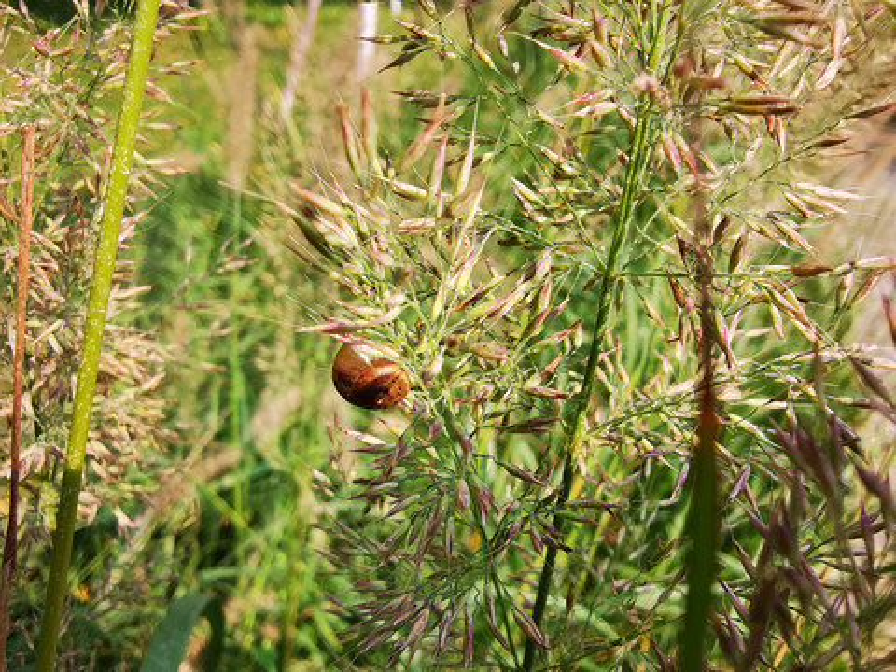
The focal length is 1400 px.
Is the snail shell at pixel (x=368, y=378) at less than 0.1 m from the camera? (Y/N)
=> N
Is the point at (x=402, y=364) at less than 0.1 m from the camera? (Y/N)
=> N
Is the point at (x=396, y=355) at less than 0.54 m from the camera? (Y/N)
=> Y
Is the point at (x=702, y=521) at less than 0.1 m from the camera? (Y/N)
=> N
